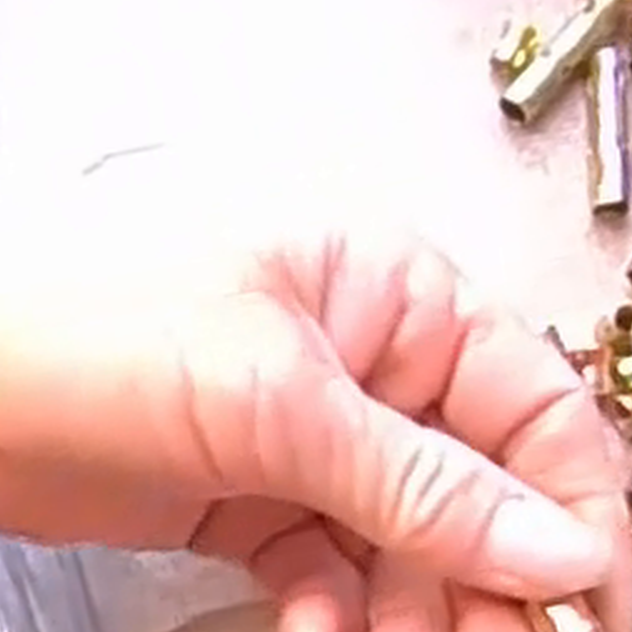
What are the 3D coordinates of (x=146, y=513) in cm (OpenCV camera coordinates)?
(-2.9, 3.4, 27.2)

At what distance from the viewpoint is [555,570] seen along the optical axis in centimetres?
24.8

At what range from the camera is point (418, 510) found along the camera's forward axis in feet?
0.816

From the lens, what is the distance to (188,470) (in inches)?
9.98

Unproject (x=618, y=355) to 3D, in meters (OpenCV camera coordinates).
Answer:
(0.066, 0.009, 0.344)

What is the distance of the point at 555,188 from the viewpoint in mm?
364

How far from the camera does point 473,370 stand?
0.271 metres

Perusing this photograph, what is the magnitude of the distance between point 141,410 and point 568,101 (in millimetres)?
162

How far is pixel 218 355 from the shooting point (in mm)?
247

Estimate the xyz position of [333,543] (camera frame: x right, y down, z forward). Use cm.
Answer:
(0.3, 4.2, 29.0)

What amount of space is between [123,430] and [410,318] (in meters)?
0.054

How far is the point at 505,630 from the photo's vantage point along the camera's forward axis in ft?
0.843

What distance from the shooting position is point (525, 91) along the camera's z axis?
1.185 feet

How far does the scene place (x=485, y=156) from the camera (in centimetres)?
36.5
